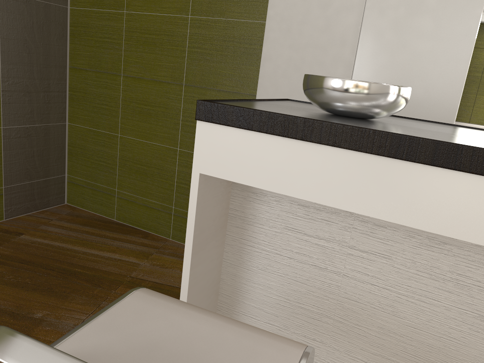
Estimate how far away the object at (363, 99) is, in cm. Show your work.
Endpoints: (303, 88), (408, 101)
True size ≈ 31.7 cm
Apparent size = √((408 - 303)² + (101 - 88)²) = 106 px
Focal length ≈ 420 px
Distance from the camera = focal length × true size / apparent size = 420 × 31.7 / 106 = 125.6 cm
